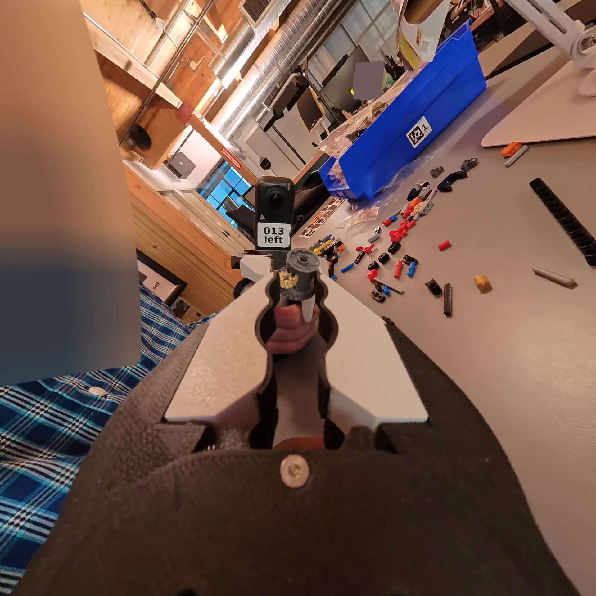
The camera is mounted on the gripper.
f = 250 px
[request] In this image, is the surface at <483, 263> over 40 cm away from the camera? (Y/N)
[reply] N
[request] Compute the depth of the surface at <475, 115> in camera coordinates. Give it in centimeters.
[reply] ~39.3 cm
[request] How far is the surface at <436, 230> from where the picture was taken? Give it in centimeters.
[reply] ~26.6 cm
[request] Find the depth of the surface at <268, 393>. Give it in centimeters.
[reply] ~7.1 cm
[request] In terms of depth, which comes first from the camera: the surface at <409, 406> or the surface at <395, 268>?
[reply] The surface at <409, 406>
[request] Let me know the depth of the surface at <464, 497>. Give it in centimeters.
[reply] ~4.6 cm
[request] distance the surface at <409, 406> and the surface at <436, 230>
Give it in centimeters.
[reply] ~25.3 cm
